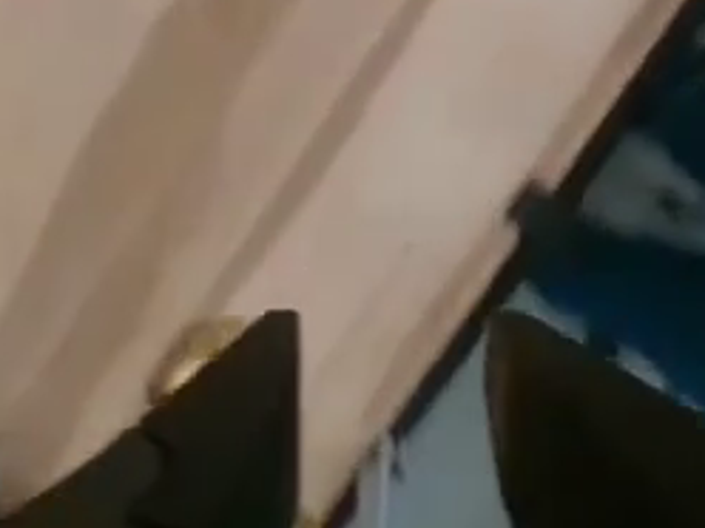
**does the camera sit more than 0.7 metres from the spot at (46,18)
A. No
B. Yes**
A. No

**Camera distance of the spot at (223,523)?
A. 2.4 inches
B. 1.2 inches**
A. 2.4 inches

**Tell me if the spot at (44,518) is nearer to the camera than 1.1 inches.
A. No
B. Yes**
A. No

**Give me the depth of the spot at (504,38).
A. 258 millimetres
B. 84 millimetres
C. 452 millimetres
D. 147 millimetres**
C. 452 millimetres

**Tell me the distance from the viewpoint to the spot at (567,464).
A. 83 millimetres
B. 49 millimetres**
A. 83 millimetres

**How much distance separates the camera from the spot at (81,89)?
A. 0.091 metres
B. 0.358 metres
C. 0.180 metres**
B. 0.358 metres

